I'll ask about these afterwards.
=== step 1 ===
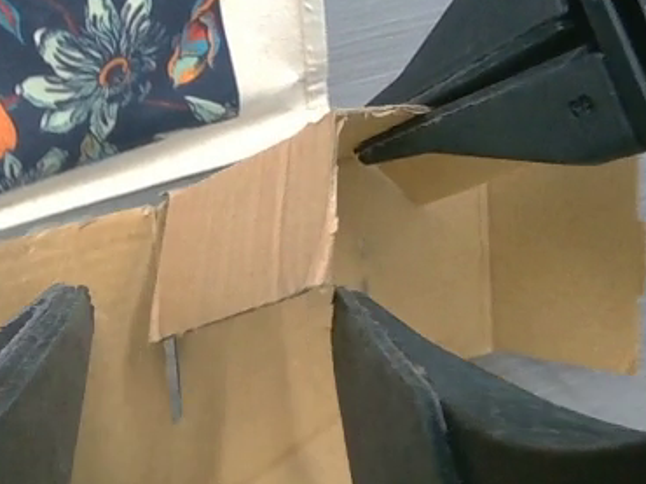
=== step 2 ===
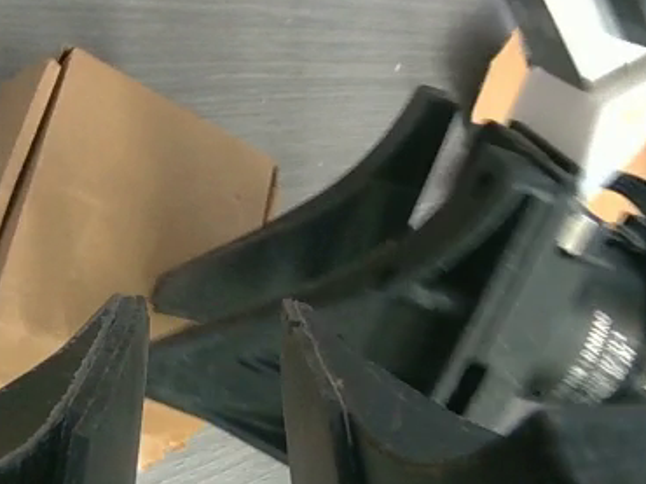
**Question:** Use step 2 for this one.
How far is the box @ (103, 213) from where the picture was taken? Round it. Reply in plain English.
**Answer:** Close to 24 cm.

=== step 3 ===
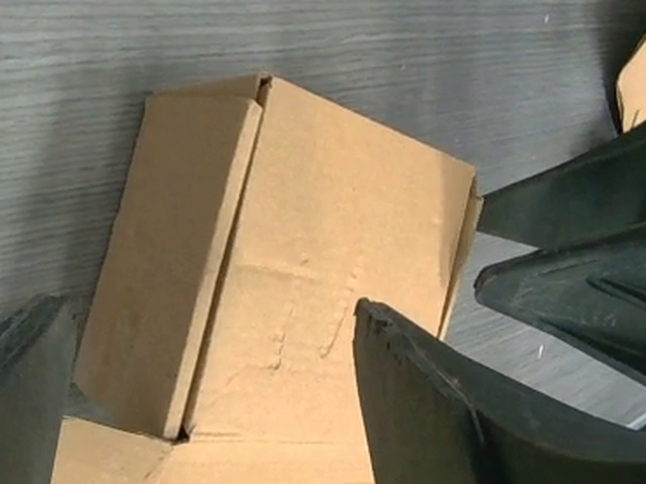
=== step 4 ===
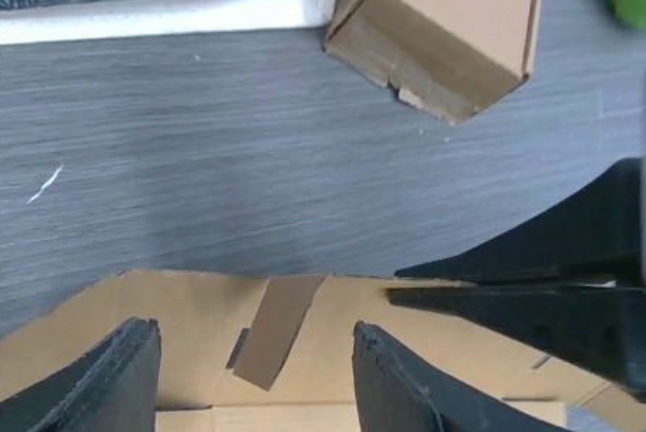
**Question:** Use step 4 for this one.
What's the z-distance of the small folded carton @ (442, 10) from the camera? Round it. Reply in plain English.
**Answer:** Maybe 32 cm.

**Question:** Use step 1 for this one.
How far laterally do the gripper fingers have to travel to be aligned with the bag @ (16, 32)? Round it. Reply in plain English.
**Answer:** Estimate: 9 cm left.

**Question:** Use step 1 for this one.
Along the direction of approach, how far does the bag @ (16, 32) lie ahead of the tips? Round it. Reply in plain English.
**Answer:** 17 cm forward.

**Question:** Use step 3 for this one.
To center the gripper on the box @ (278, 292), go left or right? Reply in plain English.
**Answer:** Right, that's it.

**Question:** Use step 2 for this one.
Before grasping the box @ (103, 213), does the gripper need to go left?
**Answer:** yes

